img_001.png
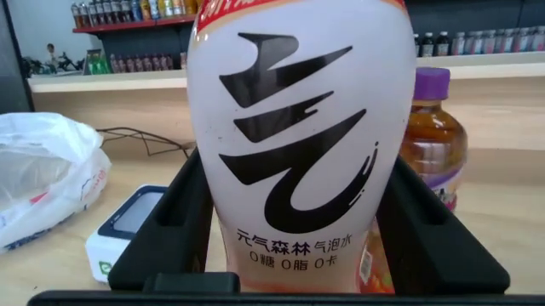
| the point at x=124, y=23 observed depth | 2.085 m |
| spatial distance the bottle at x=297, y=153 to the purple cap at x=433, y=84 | 0.146 m |
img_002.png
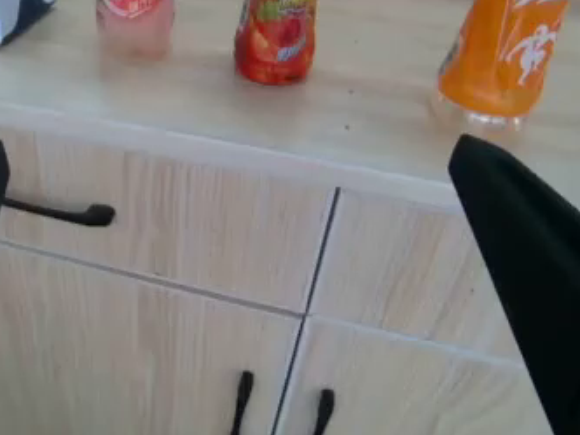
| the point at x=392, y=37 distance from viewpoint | 0.556 m |
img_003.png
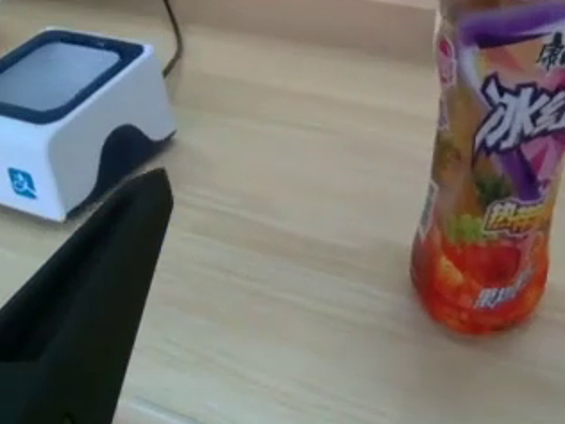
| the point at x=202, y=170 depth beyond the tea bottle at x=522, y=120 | 0.206 m |
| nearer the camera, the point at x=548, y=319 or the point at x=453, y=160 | The point at x=453, y=160 |
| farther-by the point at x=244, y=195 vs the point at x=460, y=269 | 0.127 m |
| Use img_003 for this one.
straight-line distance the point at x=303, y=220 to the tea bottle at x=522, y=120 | 0.175 m |
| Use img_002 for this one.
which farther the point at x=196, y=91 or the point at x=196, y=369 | The point at x=196, y=369 |
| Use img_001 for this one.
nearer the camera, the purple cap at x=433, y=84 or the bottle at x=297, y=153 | The bottle |
